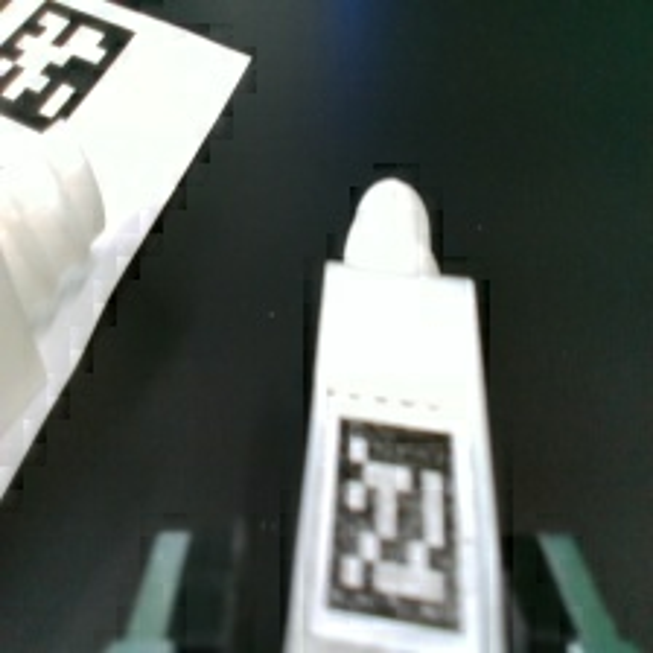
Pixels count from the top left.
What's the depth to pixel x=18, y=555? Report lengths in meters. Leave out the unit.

0.100

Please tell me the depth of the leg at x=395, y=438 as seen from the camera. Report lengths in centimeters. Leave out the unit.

7.0

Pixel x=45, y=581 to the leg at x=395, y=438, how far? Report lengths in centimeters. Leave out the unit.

7.9

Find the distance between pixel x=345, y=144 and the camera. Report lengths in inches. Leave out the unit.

6.4

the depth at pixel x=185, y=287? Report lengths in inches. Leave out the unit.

5.3

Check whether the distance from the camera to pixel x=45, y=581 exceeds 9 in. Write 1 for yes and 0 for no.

0

